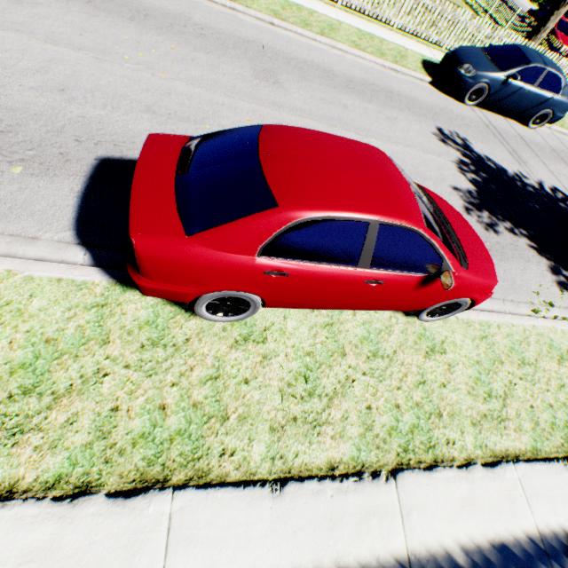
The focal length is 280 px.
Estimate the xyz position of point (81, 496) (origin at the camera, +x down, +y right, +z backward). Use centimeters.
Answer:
(170, -163, -228)

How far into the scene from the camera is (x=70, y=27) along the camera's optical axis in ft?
17.5

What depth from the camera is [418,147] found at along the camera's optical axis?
7.16 meters

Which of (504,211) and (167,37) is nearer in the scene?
(167,37)

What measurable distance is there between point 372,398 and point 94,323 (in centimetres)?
320

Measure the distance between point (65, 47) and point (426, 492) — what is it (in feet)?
28.3

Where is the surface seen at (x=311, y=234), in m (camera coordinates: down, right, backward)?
(-0.44, 0.24, -2.55)

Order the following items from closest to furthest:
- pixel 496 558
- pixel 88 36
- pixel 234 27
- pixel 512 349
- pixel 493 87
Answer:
pixel 496 558
pixel 512 349
pixel 88 36
pixel 234 27
pixel 493 87

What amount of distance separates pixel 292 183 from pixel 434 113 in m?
8.69

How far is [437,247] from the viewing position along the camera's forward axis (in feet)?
9.87

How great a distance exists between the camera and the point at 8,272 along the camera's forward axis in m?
2.90

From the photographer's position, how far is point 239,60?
21.7 ft

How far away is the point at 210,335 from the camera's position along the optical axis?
3205 millimetres

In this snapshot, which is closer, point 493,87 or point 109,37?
point 109,37

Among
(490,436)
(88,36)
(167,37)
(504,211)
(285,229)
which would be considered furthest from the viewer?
(504,211)

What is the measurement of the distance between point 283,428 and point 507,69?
12466 mm

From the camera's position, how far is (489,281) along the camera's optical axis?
3674 mm

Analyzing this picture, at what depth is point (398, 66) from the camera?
9.35 meters

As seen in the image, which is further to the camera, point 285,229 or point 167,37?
point 167,37

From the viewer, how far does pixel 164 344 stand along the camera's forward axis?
3014 mm

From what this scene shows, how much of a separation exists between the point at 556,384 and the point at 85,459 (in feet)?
20.6

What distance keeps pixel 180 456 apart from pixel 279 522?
1.07m

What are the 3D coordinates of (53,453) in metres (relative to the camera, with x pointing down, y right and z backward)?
(1.40, -1.91, -2.35)
